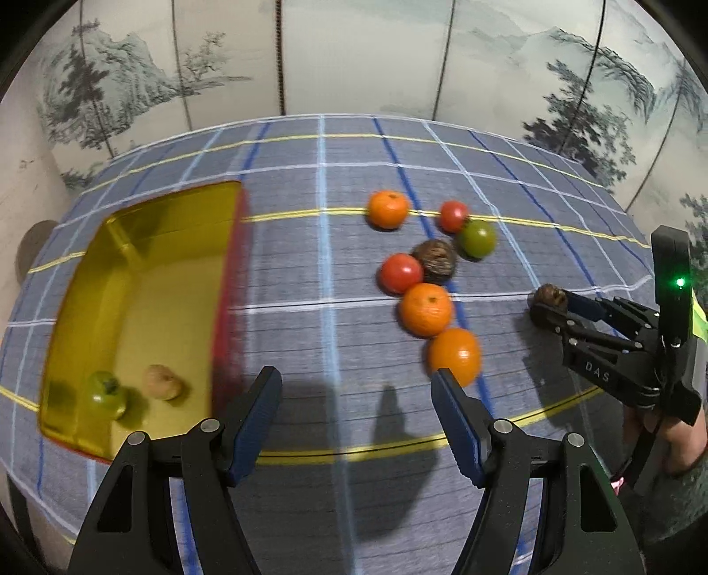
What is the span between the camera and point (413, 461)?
0.464 feet

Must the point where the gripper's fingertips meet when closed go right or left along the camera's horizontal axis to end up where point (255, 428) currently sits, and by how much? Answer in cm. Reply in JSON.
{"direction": "left", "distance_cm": 3.3}

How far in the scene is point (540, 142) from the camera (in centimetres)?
66.6

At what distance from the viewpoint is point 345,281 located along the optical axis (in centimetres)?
21.5

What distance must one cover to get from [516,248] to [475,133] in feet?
1.234

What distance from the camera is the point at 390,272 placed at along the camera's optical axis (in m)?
0.195

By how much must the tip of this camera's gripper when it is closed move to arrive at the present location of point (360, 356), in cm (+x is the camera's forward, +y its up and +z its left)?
(4.9, -0.4, -0.4)

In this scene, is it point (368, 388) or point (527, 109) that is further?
point (527, 109)

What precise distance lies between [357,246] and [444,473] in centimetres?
19.2

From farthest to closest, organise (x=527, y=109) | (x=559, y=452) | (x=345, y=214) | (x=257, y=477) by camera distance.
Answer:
(x=527, y=109) → (x=345, y=214) → (x=257, y=477) → (x=559, y=452)

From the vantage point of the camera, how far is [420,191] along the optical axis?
0.975 ft

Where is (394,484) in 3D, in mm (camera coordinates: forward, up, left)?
(133, -110, -24)

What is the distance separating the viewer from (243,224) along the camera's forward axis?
20.1cm

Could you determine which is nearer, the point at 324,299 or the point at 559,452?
the point at 559,452

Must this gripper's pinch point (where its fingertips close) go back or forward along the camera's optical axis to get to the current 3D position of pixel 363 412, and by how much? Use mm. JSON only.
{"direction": "forward", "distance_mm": 28}

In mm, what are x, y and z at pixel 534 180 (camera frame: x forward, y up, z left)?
(367, 209, -315)

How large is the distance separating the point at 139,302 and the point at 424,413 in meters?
0.253

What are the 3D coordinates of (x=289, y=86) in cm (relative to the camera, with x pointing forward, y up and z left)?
(61.5, 64.4, 19.8)

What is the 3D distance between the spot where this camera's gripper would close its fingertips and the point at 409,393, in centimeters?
5.7

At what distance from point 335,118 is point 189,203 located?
14.04 inches

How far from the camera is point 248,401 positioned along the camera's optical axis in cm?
8.4

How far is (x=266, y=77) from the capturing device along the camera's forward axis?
0.597 m

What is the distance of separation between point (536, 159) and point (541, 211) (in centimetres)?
25.7

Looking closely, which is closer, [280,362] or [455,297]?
[280,362]

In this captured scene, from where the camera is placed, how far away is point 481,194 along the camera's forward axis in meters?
0.309

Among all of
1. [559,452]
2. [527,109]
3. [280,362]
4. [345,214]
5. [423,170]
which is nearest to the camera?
[559,452]

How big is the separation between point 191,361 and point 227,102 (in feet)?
3.149
